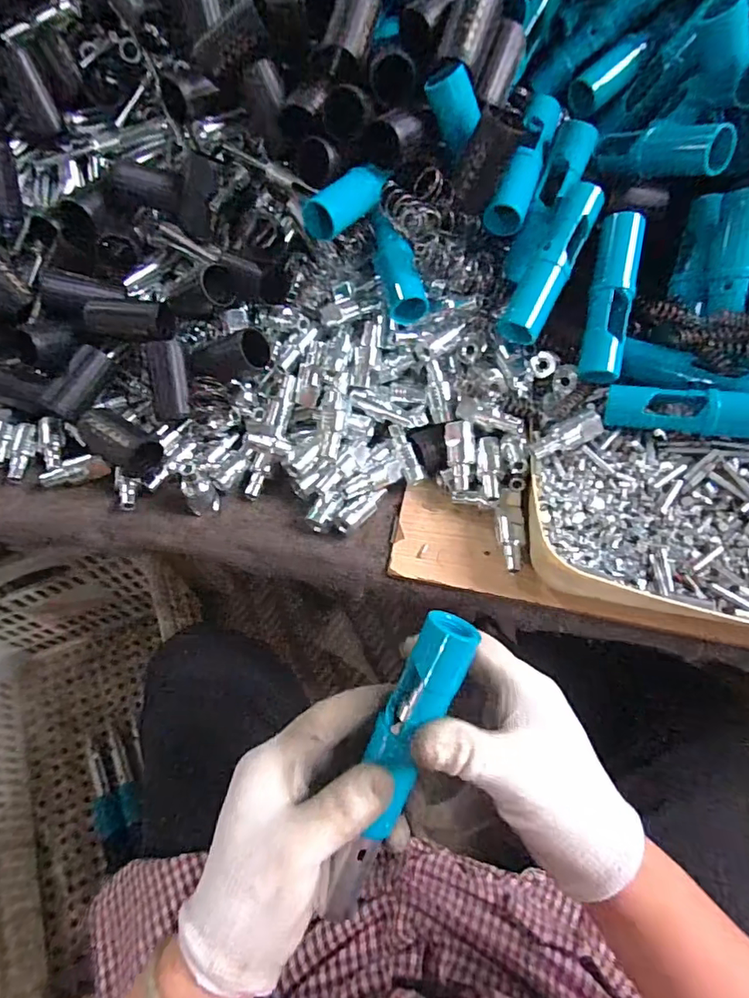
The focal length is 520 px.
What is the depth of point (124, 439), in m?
0.392
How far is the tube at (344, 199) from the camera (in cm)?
39.1
